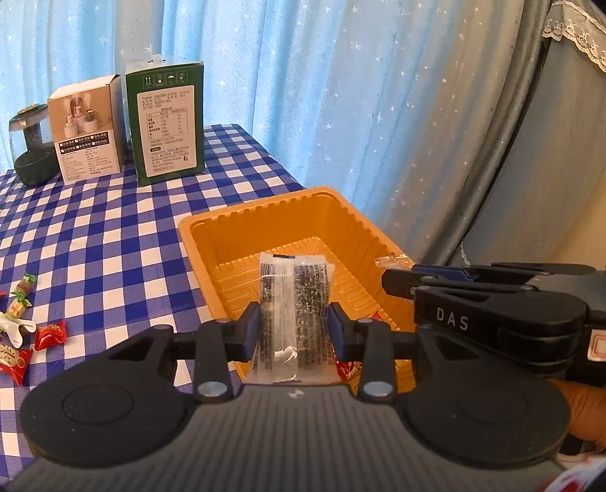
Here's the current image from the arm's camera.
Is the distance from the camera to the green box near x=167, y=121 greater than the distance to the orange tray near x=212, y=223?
Yes.
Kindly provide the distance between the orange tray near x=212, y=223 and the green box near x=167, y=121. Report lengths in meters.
In the real scene, the orange tray near x=212, y=223 and the green box near x=167, y=121 are separated by 0.223 meters, point to point.
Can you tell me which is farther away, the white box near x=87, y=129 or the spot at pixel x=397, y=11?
Of the white box near x=87, y=129 and the spot at pixel x=397, y=11, the one farther from the camera is the spot at pixel x=397, y=11.
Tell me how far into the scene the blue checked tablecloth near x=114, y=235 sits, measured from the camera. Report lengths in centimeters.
Measured from the camera, the blue checked tablecloth near x=114, y=235 is 34.9 centimeters away.
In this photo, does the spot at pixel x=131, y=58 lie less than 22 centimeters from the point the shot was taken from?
No.
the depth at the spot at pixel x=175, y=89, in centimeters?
In this image, the depth of the spot at pixel x=175, y=89 is roughly 36.9 centimeters.
